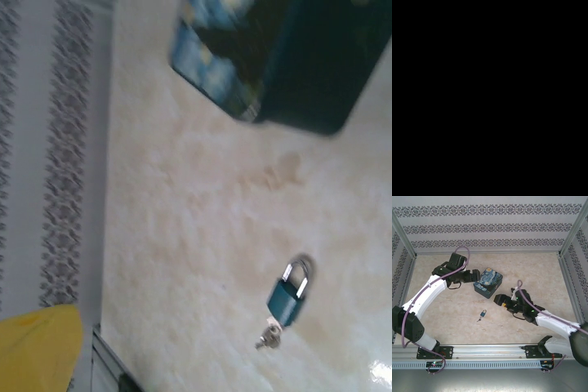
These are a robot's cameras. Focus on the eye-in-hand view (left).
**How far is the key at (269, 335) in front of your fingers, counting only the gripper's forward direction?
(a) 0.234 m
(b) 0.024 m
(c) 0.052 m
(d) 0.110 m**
d

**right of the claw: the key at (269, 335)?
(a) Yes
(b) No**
a

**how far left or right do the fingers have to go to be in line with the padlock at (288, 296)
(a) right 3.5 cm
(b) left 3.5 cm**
a

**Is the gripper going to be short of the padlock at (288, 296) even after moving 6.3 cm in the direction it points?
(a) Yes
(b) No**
a

